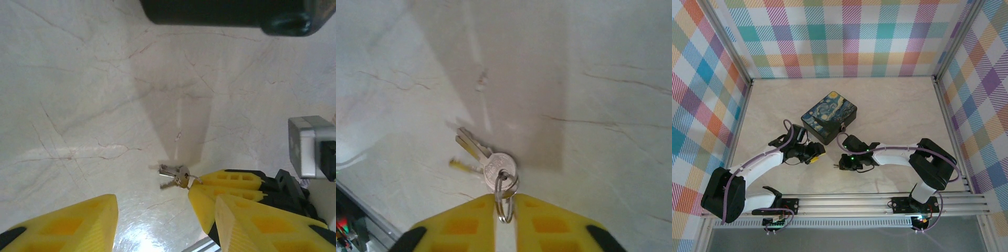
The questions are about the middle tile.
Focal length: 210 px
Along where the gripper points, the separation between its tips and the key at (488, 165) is 0.6 inches.
